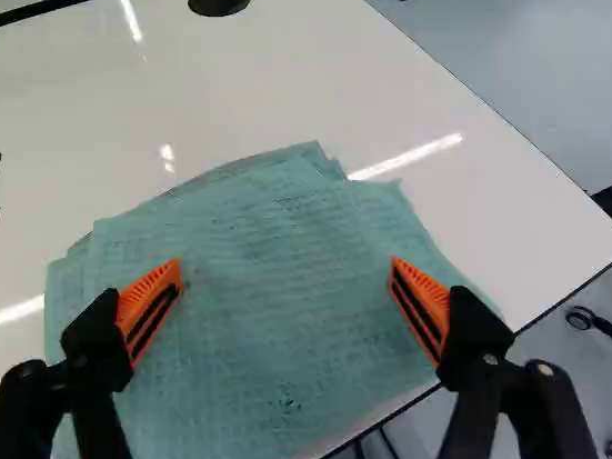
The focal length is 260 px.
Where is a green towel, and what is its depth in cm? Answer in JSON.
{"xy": [286, 339], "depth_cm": 16.6}
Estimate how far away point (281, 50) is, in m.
0.328
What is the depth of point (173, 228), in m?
0.205
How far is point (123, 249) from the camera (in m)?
0.196
